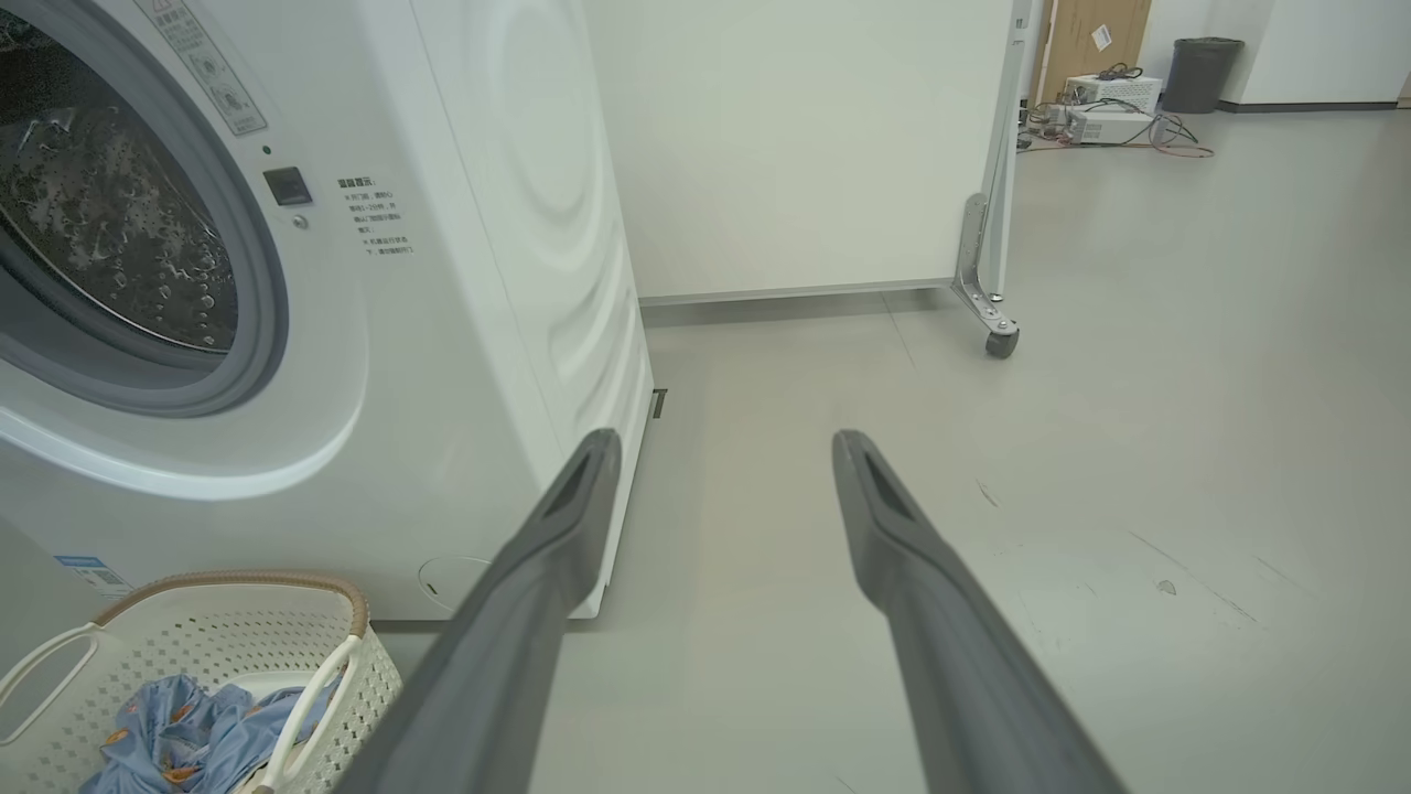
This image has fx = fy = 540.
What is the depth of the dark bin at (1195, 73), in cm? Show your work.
Physical span ≈ 21.6 cm
Opposite edges: (1170, 68), (1225, 80)
Apparent span = sqrt((1225 - 1170)^2 + (80 - 68)^2) = 56 px
Distance = focal length * physical span / apparent span = 540 * 21.6 / 56 = 208.3 cm
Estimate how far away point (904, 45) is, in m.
0.787
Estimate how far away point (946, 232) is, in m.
0.958
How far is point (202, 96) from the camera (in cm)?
29.8
